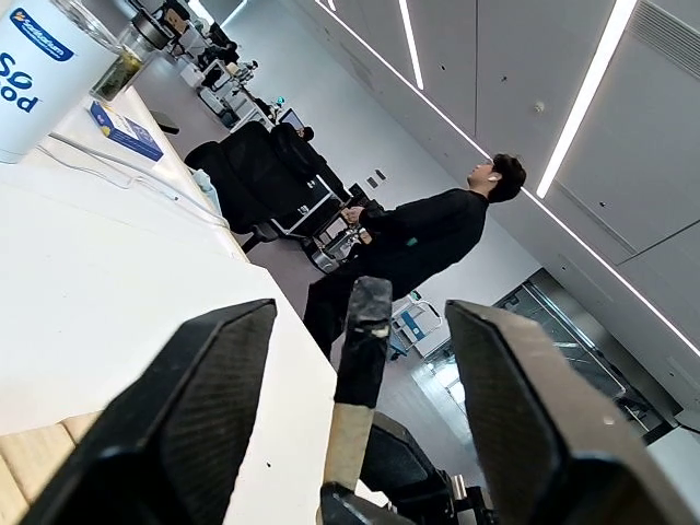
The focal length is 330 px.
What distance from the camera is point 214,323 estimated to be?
0.236ft

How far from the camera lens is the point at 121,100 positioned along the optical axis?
2.413ft

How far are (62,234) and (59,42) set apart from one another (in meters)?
0.180

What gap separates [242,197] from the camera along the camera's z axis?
1545 mm

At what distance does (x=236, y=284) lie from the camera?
0.573 metres

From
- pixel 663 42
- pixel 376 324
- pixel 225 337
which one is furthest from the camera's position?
pixel 663 42

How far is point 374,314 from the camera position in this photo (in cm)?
10.0

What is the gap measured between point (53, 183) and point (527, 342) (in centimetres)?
51.8

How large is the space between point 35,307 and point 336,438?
303mm

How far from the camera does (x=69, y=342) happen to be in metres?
0.271

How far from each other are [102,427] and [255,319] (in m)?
0.039

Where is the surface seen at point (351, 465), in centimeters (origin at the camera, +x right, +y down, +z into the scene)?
(-0.2, 5.8, 10.7)

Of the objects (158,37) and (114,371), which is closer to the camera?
(114,371)

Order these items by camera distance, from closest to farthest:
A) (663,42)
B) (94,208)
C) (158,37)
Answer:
(94,208) → (158,37) → (663,42)

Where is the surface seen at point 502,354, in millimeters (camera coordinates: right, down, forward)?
(28, 13, 64)

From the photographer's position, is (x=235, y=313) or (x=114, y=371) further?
(x=114, y=371)

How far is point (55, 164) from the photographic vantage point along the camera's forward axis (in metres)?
0.411

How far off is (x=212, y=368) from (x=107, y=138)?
2.279 feet

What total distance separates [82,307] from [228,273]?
0.278 m

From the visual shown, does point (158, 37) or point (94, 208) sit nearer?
point (94, 208)

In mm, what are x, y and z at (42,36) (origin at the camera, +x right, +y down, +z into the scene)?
(-284, -225, 289)

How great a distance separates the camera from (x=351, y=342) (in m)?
0.099

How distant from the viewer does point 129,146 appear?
1.970ft
